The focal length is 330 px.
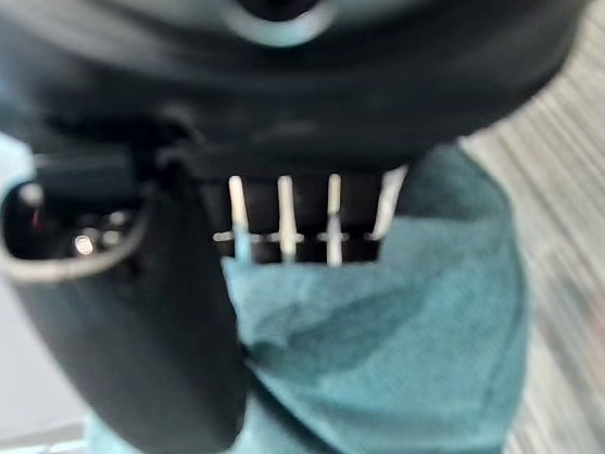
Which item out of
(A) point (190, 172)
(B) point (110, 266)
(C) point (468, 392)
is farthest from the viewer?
(C) point (468, 392)

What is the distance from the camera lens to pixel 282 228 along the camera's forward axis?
0.111 meters

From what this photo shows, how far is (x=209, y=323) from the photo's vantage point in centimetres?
7.0

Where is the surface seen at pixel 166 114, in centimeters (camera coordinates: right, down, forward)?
(-2.3, -1.9, 5.5)

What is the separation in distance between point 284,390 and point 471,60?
0.098 meters

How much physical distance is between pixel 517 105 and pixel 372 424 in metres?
0.098

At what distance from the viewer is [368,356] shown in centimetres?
10.0

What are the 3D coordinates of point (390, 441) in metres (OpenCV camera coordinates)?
(0.029, 0.071, 0.106)

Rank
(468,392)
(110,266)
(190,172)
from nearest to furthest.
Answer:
(110,266)
(190,172)
(468,392)

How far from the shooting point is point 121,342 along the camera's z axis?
0.059 m

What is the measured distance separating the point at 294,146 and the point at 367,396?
0.082 meters

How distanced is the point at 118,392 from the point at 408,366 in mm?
79

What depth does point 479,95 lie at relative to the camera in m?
0.054

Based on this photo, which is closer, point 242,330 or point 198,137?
point 198,137

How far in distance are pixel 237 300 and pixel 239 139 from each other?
6.7cm

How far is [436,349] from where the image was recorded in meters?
0.100

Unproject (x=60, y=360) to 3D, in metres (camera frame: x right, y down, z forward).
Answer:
(-0.046, 0.025, 0.061)

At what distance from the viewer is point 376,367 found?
0.100 m

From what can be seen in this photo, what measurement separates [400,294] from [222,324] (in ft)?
0.178

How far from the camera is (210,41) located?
0.047 meters

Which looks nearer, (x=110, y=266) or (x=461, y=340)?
(x=110, y=266)

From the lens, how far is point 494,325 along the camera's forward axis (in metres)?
0.102

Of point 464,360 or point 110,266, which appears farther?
point 464,360
